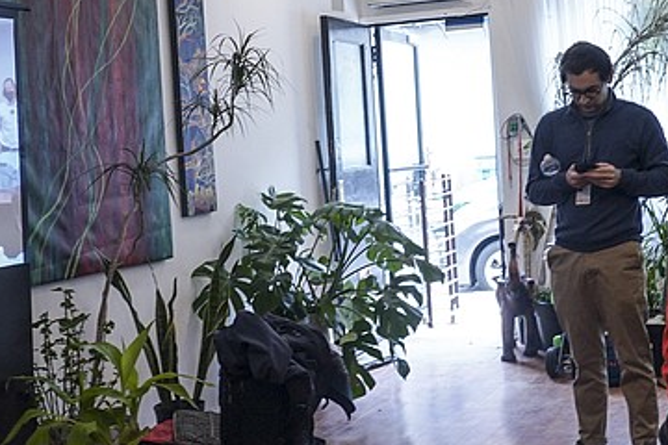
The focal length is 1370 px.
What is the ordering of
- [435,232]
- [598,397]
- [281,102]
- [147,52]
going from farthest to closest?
[435,232] > [281,102] > [147,52] > [598,397]

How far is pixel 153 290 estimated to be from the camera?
5.87 m

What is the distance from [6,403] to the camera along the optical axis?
14.1ft

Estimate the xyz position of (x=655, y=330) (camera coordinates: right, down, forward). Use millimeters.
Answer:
(1540, 523, 6629)

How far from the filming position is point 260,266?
20.0 ft

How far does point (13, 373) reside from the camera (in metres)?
4.34

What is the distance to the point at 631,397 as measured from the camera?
16.0 ft

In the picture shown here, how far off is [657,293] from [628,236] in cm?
256

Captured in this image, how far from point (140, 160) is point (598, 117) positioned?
1.91 m

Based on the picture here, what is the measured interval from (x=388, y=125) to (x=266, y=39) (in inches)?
70.2

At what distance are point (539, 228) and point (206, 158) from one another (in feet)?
7.41

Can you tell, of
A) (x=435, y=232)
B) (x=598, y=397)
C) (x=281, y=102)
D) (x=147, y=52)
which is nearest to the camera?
(x=598, y=397)

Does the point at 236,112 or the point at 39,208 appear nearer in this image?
the point at 39,208

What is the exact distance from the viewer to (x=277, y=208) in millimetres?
6803

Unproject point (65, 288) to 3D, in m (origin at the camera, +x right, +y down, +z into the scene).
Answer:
(-1.03, 0.25, 5.18)

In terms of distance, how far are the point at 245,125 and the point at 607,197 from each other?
2.54m

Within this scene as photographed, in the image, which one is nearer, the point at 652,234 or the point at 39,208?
the point at 39,208

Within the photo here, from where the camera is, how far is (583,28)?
8.12 m

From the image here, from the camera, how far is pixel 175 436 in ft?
17.3

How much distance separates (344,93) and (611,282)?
3.61m

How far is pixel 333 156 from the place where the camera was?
7.95 m

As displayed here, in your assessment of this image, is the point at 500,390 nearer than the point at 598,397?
No

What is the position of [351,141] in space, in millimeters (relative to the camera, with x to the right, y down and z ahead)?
(103, -482, 8248)
